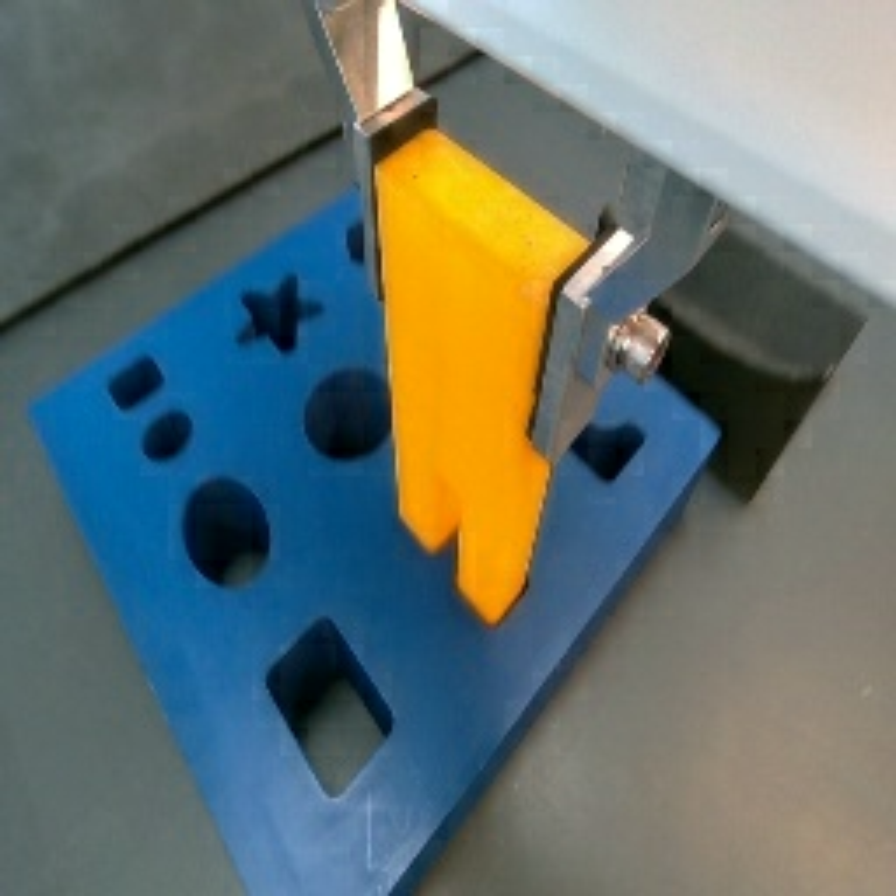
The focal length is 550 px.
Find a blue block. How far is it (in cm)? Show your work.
Position in the image: (183, 453)
Edge pixels: (80, 372), (544, 698)
Size in pixels = √((544 - 80)² + (698 - 372)²) = 567 px
Real size ≈ 23.6 cm
Distance = focal length × real size / size in pixels = 550 × 23.6 / 567 = 22.9 cm
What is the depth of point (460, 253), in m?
0.118
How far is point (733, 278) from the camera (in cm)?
33.9
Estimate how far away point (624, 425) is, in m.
0.244
